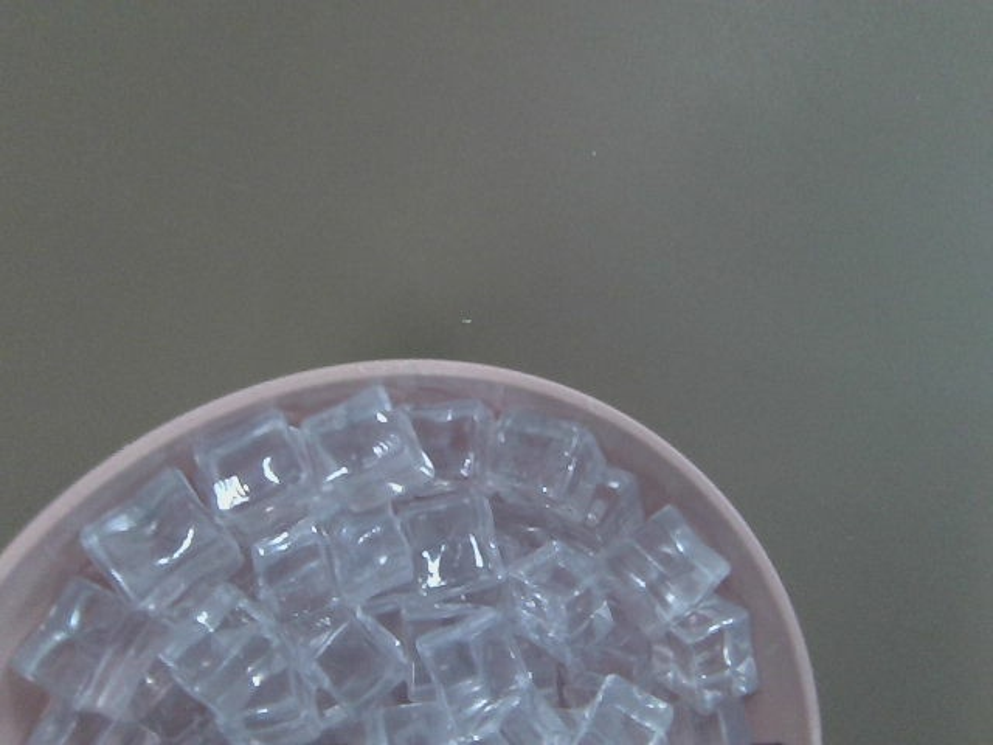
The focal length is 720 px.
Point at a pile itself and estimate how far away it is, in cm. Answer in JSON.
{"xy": [436, 573], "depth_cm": 18.4}
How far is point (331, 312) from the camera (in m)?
0.239
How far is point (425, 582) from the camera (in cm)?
18.5
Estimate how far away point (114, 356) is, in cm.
22.3
